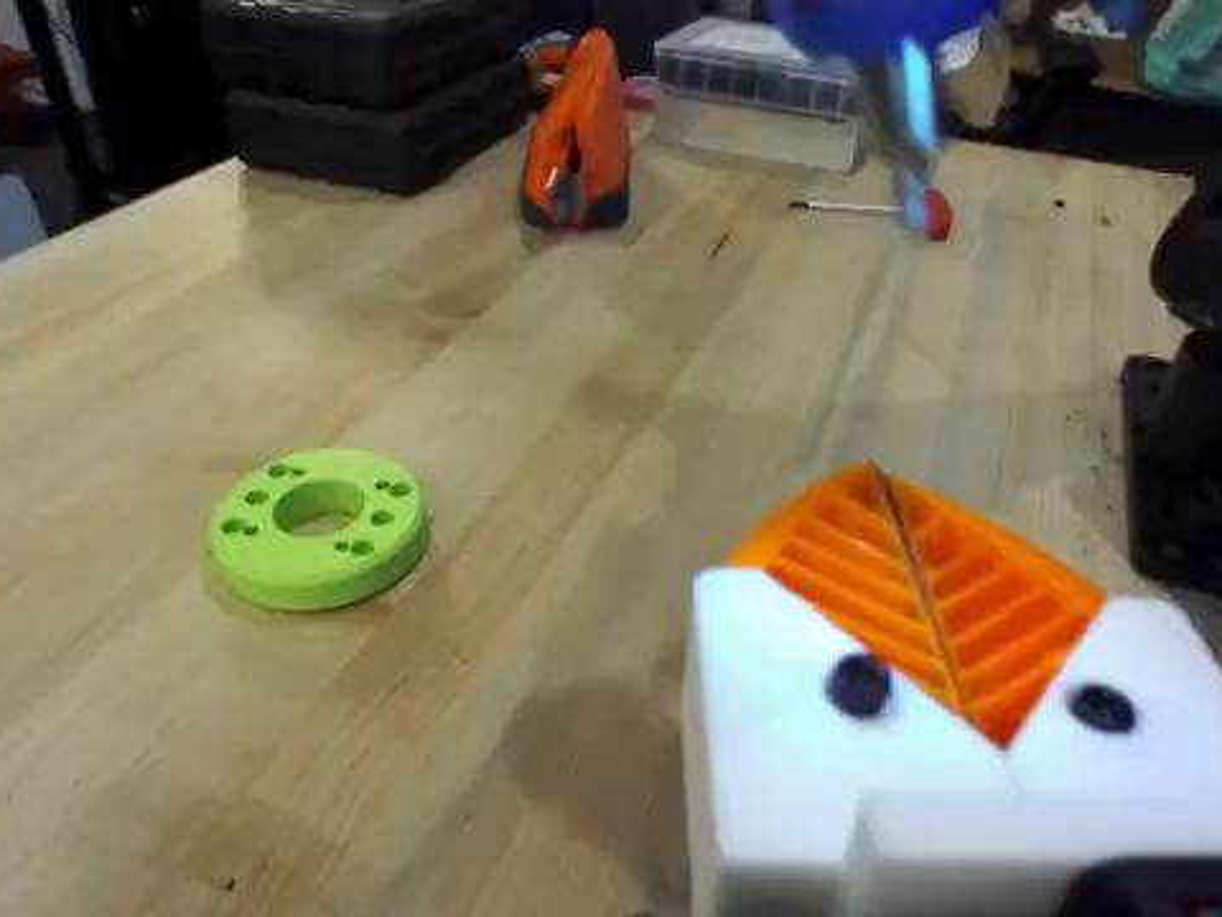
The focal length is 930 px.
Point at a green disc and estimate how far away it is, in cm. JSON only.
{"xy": [316, 538], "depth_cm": 38.4}
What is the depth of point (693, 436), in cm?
49.1
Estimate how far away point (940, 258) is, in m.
0.688
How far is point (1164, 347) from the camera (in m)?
0.594
